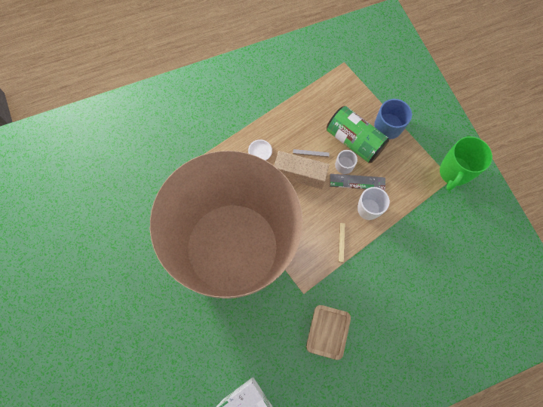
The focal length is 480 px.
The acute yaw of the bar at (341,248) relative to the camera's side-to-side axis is 85°.
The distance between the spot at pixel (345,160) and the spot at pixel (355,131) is 2.8 in.
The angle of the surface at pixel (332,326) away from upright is 90°.
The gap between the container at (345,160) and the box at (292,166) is 0.9 in.
